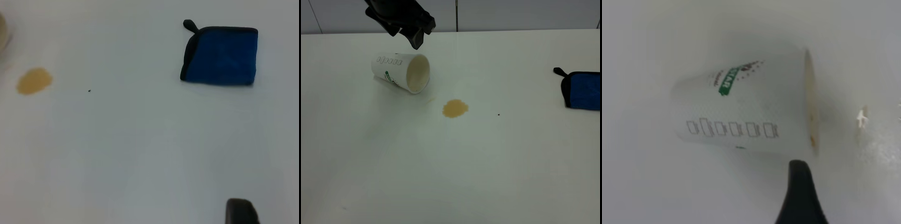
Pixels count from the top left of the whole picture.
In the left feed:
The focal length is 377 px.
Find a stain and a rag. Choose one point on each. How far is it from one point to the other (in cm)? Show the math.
Stain: at (34, 81), depth ≈ 61.7 cm
Rag: at (221, 56), depth ≈ 59.5 cm
Offset across the image ≈ 30.3 cm
Depth offset = 61.7 − 59.5 = 2.2 cm
Distance = √(offset across the image² + depth offset²) = √(30.3² + 2.2²) = 30.4 cm
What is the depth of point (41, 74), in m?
0.624
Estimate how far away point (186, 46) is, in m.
0.636
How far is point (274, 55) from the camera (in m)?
0.612
